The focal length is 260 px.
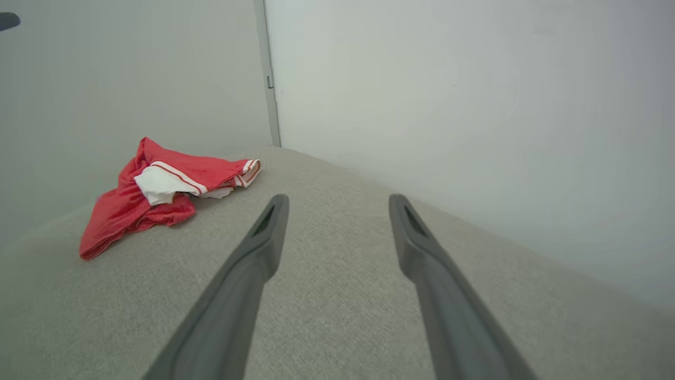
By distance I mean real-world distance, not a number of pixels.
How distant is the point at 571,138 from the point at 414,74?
0.918 feet

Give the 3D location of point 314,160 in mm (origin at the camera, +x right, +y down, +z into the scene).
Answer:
(-48, -60, 570)

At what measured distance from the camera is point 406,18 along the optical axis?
481 mm

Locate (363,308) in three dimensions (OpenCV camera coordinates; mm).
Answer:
(25, 112, 239)

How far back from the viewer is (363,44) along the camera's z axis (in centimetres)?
56.0

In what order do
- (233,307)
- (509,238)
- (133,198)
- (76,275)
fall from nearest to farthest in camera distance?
(233,307), (76,275), (133,198), (509,238)

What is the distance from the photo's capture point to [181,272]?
272mm

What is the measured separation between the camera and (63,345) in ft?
0.694

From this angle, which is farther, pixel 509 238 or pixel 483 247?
pixel 509 238

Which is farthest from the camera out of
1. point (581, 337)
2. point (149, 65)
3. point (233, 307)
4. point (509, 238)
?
point (149, 65)

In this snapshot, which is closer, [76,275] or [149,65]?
[76,275]

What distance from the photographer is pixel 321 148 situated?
77.3 cm

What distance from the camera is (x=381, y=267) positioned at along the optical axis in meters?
0.282

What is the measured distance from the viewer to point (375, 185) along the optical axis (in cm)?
47.2

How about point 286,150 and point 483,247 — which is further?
point 286,150

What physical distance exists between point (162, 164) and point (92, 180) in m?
0.376

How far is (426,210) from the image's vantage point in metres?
0.408

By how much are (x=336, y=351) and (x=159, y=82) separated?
70.1 cm

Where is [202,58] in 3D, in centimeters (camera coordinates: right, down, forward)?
(-34.3, -33.3, 65.6)

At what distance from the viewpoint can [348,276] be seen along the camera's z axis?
270 mm

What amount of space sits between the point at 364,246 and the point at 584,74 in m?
0.385

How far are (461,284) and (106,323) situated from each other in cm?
30.8

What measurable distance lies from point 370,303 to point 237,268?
0.200 metres
